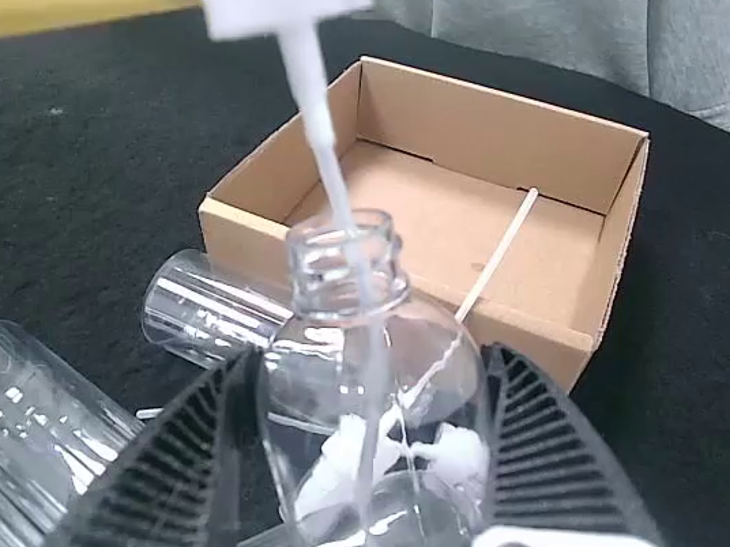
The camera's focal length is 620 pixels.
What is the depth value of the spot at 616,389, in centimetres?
It's about 25.8 centimetres away.

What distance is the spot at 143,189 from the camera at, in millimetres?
I'd say 334 millimetres.

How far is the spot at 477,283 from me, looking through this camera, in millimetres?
Roughly 297 millimetres.

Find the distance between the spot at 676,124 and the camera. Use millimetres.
Looks like 412 millimetres.

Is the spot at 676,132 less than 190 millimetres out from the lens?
no

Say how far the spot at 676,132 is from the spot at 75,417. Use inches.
I get 15.1 inches.

